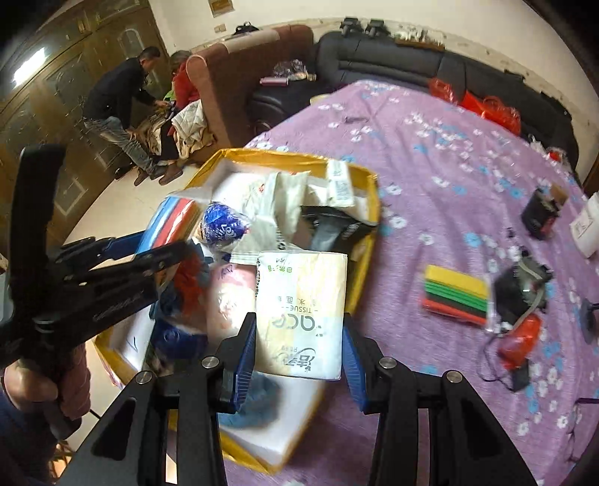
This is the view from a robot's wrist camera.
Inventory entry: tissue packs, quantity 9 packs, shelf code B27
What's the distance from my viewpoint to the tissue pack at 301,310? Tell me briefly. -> It's about 109 mm away.
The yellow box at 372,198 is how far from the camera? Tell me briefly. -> Roughly 227 mm.
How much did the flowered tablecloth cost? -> The photo can't show what the tablecloth cost.
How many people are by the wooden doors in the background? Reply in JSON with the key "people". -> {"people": 2}
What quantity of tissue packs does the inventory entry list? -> 9 packs
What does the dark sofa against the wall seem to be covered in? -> It seems to be covered in leather or something that looks like leather.
